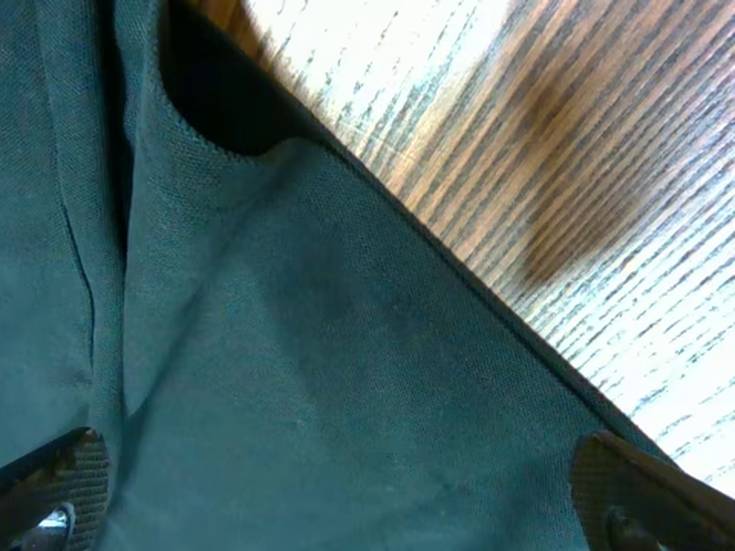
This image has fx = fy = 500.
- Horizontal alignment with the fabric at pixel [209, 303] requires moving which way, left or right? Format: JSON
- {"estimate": "left"}
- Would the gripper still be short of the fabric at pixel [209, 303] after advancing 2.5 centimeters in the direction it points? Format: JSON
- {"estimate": true}
